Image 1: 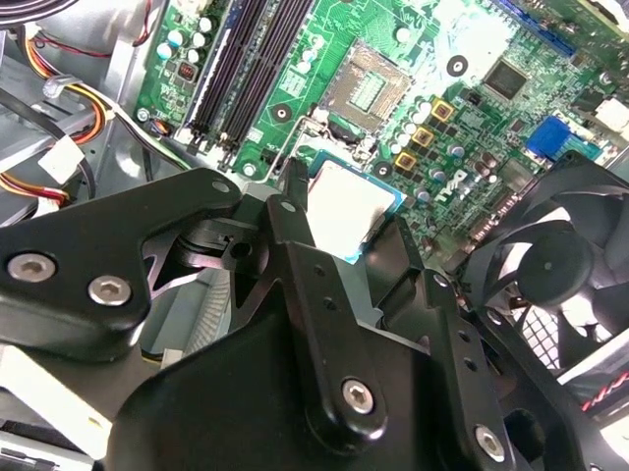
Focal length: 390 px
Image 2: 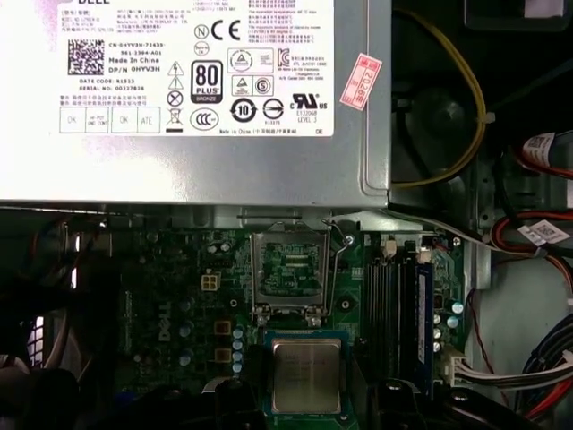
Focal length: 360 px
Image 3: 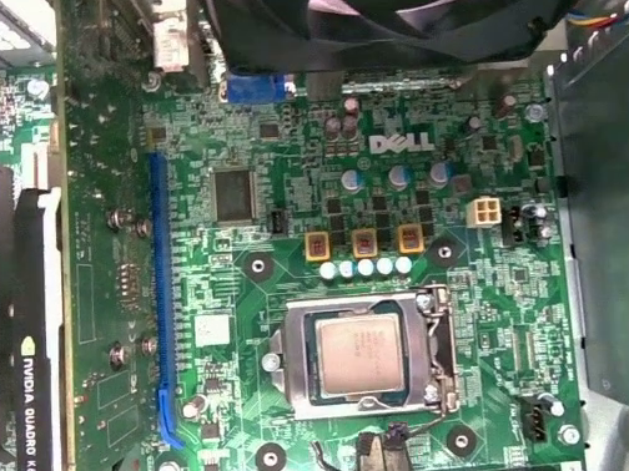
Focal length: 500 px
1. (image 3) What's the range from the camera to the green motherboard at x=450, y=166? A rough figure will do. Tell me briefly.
Close to 19 cm.
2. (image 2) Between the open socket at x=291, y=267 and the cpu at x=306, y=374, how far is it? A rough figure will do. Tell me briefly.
~10 cm
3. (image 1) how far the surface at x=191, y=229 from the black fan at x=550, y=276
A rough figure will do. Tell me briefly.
Close to 16 cm.
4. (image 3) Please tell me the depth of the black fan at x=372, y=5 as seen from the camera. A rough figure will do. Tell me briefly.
12 cm.
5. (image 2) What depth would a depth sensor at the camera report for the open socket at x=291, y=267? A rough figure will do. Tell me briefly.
Maybe 24 cm.
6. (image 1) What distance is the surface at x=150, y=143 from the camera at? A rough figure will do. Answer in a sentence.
The surface at x=150, y=143 sits about 24 cm away.
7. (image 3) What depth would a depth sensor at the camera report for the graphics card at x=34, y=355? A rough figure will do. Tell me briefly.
Maybe 13 cm.
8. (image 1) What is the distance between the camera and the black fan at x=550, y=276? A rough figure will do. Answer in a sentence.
The black fan at x=550, y=276 sits about 17 cm away.
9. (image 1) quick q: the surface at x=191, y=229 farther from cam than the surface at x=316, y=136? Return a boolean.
False
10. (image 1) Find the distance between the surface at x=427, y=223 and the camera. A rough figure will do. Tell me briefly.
Around 28 cm.
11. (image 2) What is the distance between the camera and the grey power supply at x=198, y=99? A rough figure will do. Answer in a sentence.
The grey power supply at x=198, y=99 sits about 10 cm away.
